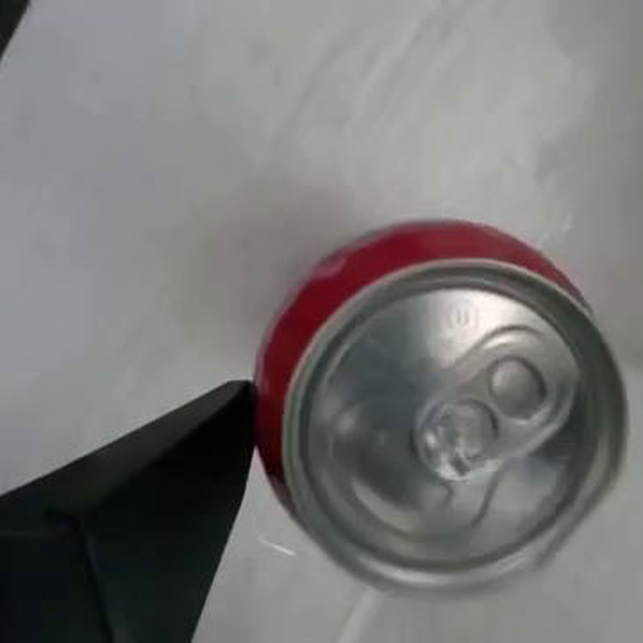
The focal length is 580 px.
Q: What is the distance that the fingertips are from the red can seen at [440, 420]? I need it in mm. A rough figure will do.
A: about 23 mm
